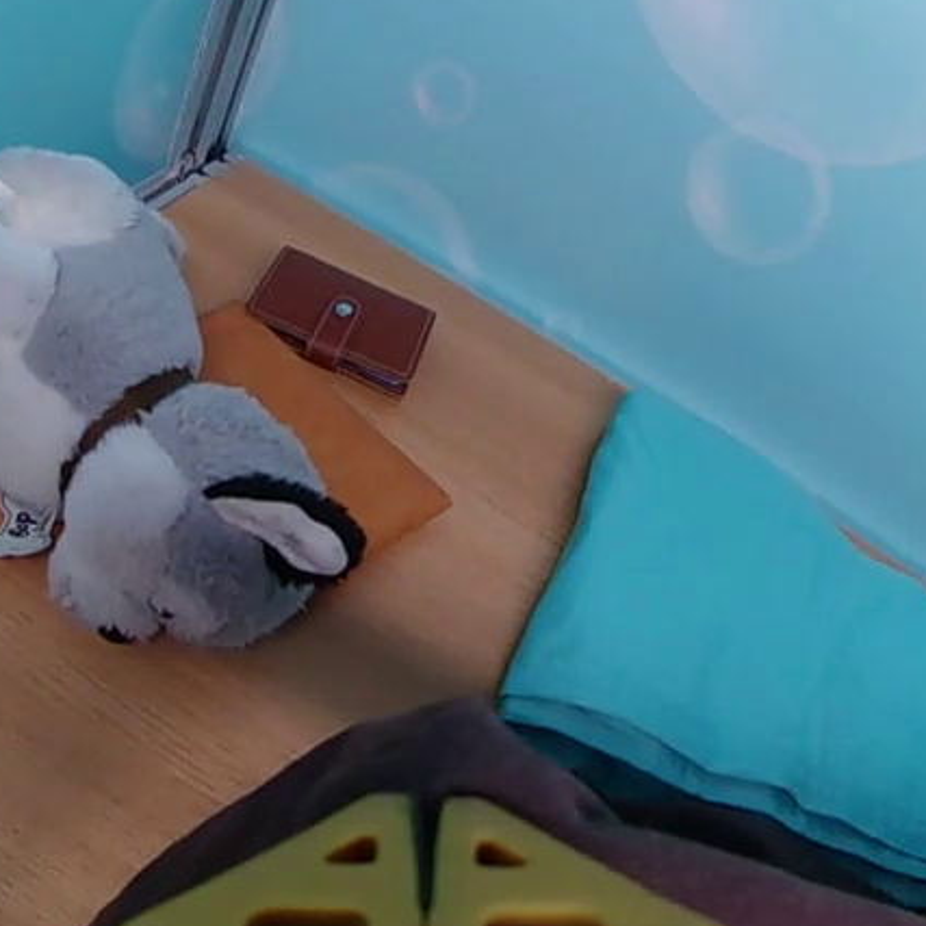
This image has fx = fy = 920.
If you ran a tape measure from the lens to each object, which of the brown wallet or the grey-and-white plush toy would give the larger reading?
The brown wallet.

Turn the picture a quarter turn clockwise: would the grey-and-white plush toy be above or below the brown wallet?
Above.

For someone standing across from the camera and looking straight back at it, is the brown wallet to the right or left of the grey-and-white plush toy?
Left.

